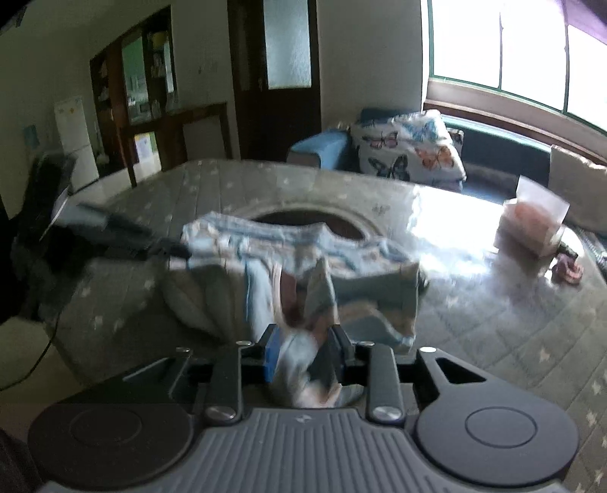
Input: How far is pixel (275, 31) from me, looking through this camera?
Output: 2.08 m.
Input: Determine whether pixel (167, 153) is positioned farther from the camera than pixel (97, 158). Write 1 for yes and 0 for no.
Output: 0
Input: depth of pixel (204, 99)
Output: 2.49 m.
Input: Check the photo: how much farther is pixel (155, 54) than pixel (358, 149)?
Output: 0.87 m.
